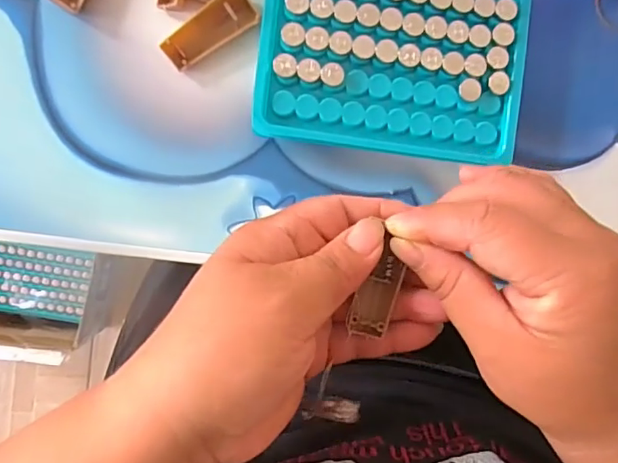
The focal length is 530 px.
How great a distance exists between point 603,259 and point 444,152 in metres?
0.109

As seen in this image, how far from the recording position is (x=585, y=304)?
0.175 meters

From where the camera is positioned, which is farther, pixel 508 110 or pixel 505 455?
pixel 508 110

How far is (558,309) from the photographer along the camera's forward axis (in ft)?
0.583

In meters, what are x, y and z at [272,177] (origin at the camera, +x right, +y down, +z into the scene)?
(-0.018, -0.028, 0.279)

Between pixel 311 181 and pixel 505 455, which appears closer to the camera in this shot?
pixel 505 455

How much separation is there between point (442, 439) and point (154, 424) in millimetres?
144

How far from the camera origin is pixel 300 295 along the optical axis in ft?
0.612

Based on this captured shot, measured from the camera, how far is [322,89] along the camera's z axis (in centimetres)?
26.6

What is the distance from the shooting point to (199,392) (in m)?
0.172

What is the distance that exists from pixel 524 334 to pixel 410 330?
0.183 ft

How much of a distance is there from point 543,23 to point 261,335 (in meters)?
0.238

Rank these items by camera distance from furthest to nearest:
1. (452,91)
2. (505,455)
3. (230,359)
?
(452,91) > (505,455) > (230,359)

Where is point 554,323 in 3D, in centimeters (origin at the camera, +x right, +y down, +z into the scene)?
(8.6, 3.2, 18.0)

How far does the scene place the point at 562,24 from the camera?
0.287 metres

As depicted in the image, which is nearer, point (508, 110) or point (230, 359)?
point (230, 359)

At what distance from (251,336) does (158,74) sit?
0.525 feet

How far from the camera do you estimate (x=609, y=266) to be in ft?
0.586

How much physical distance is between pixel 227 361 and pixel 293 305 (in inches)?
1.11

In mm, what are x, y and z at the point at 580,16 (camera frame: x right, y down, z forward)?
(152, -121, 287)

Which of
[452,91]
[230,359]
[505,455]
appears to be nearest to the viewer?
[230,359]

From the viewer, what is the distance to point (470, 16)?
10.48 inches

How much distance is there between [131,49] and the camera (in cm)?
27.5
